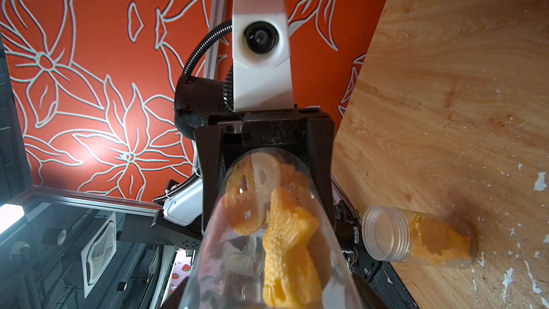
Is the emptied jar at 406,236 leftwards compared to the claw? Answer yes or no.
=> no
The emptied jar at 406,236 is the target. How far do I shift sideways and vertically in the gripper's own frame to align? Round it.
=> right 15 centimetres, then down 11 centimetres
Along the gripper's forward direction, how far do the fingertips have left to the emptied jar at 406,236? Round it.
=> 14 centimetres
